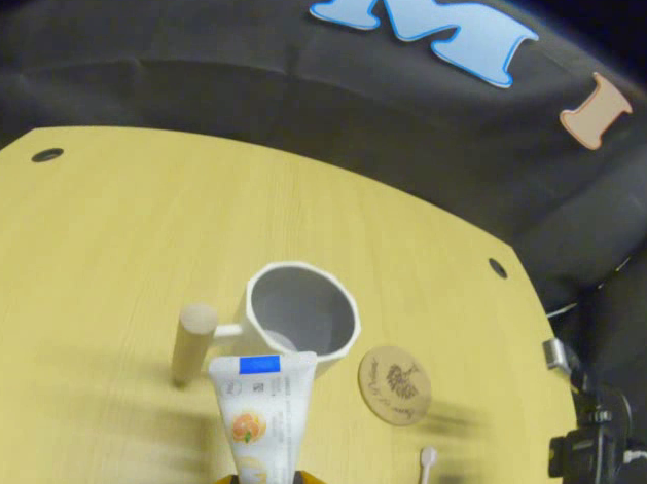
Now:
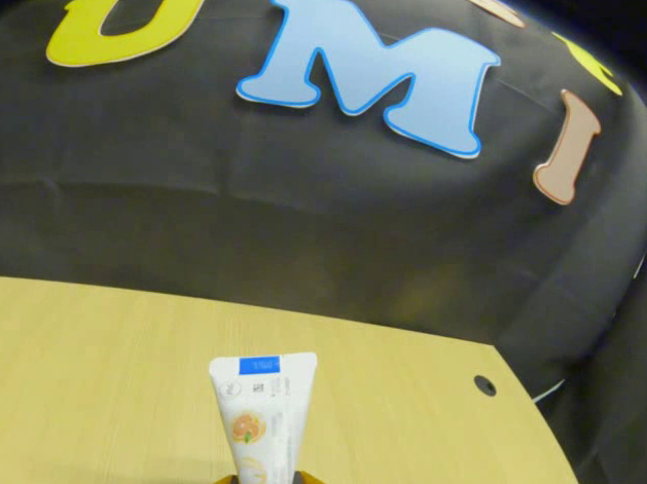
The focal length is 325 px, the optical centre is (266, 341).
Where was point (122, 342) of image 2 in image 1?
[196, 168]
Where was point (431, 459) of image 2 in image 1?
[443, 292]
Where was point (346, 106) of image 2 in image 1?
[400, 34]
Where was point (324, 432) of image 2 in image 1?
[357, 244]
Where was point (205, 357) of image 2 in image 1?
[264, 183]
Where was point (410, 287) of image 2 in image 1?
[442, 171]
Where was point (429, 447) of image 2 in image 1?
[443, 283]
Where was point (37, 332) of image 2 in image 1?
[118, 161]
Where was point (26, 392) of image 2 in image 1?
[110, 193]
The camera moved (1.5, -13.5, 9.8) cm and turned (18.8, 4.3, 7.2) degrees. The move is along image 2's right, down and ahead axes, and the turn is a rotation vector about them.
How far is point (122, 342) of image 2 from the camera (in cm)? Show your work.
Match in image 1: (196, 168)
Lens distortion: too large to triangulate
Depth by eye: about 39.5 cm
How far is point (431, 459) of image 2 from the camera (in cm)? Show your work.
Match in image 1: (443, 292)
Lens distortion: too large to triangulate
Depth by eye: about 33.9 cm
